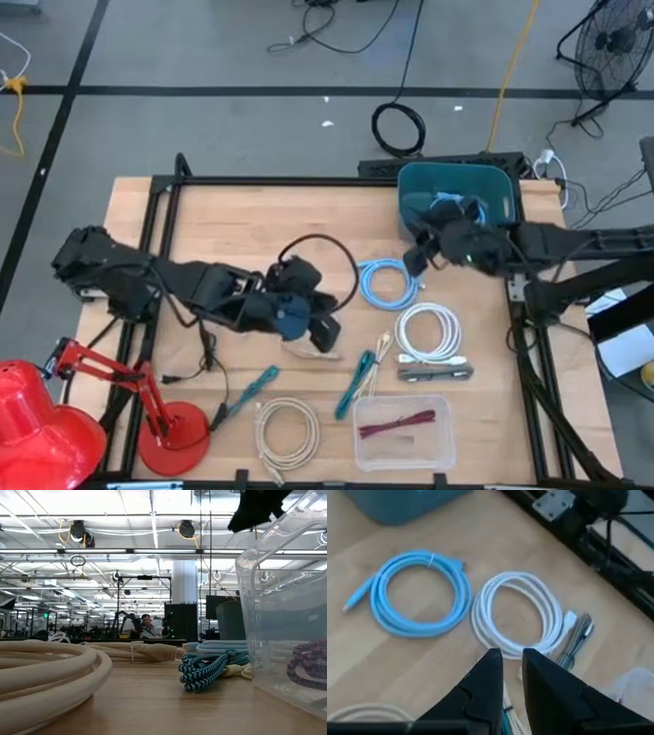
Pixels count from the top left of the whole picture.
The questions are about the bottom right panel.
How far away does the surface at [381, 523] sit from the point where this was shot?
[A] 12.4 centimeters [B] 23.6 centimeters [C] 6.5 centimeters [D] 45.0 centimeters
D
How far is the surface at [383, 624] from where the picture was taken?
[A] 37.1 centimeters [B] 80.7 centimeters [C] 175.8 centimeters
A
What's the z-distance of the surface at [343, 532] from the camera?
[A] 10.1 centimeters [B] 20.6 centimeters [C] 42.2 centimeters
C
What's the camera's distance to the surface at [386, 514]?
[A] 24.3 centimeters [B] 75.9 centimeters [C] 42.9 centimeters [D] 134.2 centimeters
C
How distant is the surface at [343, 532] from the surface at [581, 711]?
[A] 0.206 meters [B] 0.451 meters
B
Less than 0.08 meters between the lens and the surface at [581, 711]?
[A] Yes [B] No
A
